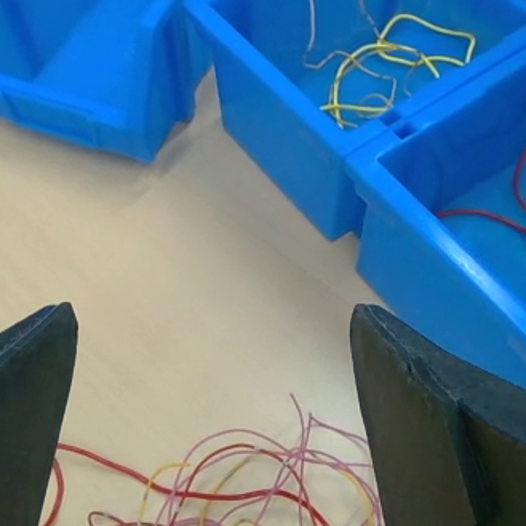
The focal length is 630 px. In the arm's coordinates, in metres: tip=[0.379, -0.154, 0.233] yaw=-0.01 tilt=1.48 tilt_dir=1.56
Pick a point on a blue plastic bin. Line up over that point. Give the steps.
Blue plastic bin: pixel (77, 45)
Spot straight below the gripper: (257, 505)
Error right in the image ≈ -0.138 m
Error up in the image ≈ 0.357 m
Image right, in the arm's axes = (cos(yaw), sin(yaw)) = (cos(-0.01), sin(-0.01)) = (1.000, -0.010)
Image up, in the arm's axes = (-sin(yaw), cos(yaw)) = (0.010, 1.000)
Move = error right × image right + error up × image up = -0.138 × (1.000, -0.010) + 0.357 × (0.010, 1.000) = (-0.134, 0.358) m
Target = tip + move = (0.379, -0.154) + (-0.134, 0.358) = (0.245, 0.204) m
Length of the move = √((-0.134)² + 0.358²) = 0.382 m
Lined up to begin with (within 0.02 m)? 0.382 ≥ 0.02, so no
